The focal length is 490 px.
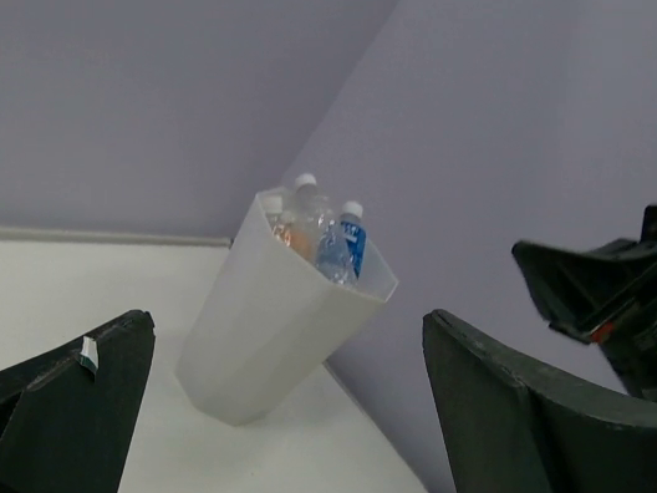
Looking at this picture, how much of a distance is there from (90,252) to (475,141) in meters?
0.69

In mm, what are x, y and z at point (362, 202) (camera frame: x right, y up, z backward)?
(66, 86, -968)

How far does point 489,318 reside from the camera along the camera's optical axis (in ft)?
2.69

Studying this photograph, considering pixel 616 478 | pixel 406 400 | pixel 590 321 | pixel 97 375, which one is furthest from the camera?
pixel 406 400

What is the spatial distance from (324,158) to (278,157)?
0.10m

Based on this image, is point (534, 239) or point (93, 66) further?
point (534, 239)

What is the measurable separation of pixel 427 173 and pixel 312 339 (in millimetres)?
421

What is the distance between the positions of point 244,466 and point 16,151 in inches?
21.04

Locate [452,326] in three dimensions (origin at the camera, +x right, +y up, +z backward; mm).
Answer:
(32, -21, -127)

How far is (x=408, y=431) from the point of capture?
0.90 m

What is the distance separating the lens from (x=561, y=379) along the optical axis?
0.299ft

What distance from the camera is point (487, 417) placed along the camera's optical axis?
0.10 meters

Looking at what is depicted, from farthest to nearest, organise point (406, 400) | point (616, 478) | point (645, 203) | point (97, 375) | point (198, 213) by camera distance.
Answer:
point (198, 213)
point (406, 400)
point (645, 203)
point (97, 375)
point (616, 478)

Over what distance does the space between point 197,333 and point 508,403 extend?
2.075ft

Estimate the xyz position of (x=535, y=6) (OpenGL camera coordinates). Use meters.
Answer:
(0.332, 0.384, -0.804)

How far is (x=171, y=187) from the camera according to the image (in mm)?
885

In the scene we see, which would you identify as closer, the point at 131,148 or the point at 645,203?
the point at 645,203

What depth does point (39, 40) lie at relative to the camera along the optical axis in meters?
0.58

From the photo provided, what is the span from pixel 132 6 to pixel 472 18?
56.1cm

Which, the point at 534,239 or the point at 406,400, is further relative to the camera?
the point at 406,400

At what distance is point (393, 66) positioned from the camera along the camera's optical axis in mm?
943

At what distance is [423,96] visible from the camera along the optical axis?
90.6 cm

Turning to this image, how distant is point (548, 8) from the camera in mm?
793
